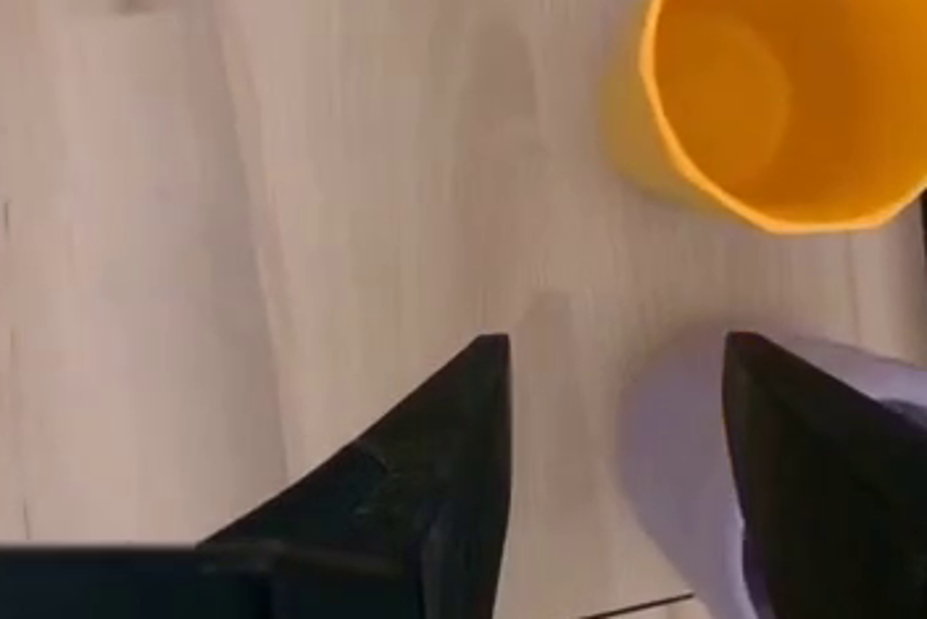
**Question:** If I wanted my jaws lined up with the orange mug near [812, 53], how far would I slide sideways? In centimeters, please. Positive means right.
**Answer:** 7.6

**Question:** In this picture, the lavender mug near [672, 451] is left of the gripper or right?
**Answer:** right

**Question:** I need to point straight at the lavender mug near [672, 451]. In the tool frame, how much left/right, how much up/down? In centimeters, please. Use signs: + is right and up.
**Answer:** [2.7, -9.8]

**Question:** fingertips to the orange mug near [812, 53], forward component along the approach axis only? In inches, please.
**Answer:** 7.3

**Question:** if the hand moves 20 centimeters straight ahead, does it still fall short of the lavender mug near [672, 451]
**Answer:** nope

